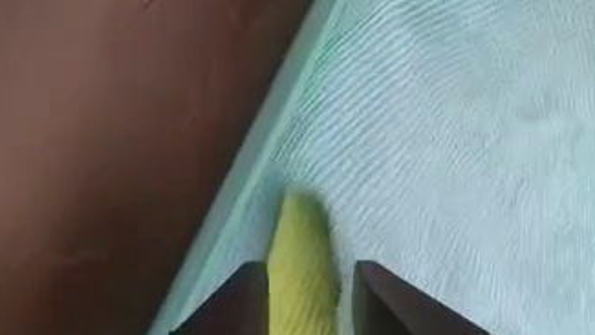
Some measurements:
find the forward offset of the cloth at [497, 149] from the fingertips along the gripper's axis 6.4 cm
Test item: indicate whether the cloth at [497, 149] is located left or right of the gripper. Right
